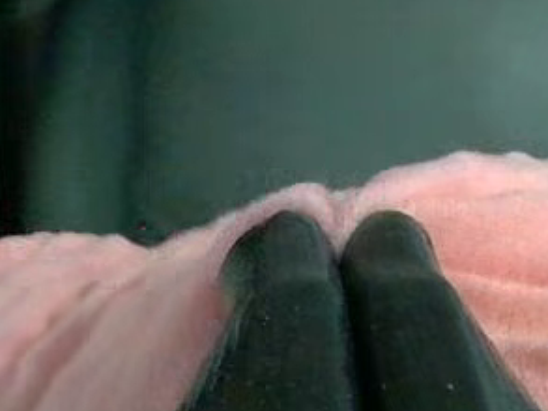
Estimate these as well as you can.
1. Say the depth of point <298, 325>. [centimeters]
6.7
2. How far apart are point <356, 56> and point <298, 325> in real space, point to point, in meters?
0.759
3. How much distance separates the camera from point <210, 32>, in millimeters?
829
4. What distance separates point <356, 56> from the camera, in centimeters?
80.2
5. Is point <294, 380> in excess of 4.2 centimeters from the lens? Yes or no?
yes
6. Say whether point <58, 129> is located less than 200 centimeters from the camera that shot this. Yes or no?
yes
